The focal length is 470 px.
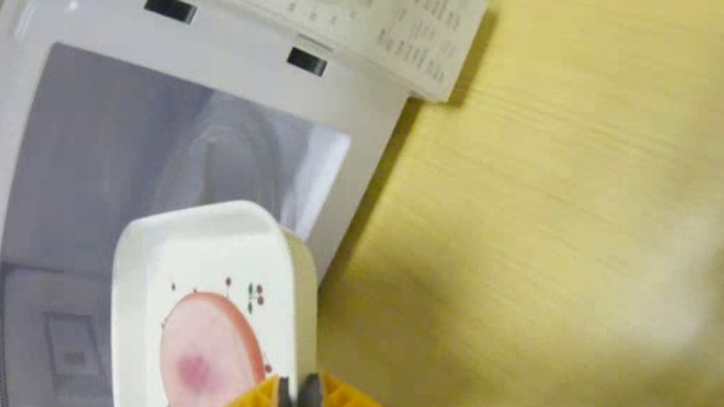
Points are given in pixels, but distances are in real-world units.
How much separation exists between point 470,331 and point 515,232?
0.227ft

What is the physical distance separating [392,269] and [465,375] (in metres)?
0.10

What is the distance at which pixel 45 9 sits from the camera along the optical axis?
0.481 ft

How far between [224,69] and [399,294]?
7.53 inches

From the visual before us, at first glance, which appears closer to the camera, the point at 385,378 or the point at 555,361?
the point at 555,361

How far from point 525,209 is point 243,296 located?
16.2 centimetres

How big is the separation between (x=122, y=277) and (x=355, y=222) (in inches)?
6.74

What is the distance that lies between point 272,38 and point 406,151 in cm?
13.6

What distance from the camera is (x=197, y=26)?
19.0 cm

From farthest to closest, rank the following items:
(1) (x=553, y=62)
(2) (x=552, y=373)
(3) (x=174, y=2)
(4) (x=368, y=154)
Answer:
(4) (x=368, y=154), (1) (x=553, y=62), (2) (x=552, y=373), (3) (x=174, y=2)

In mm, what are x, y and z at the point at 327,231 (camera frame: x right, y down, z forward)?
(-23, 21, 306)

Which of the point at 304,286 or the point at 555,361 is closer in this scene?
the point at 304,286

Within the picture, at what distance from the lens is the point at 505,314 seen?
0.24 metres

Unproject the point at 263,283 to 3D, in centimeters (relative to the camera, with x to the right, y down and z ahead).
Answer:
(-3.7, 3.5, 17.0)

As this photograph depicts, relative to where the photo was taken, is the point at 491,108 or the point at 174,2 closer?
the point at 174,2

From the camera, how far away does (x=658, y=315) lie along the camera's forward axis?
0.18m

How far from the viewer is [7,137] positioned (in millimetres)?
164

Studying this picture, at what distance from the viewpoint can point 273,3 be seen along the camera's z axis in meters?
0.18

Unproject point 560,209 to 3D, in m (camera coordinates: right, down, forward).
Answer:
(0.109, 0.004, 0.232)

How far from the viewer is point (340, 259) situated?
339mm

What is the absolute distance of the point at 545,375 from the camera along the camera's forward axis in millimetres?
213

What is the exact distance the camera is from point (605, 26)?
0.23 meters

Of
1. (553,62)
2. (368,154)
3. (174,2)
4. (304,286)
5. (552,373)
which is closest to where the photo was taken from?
(304,286)
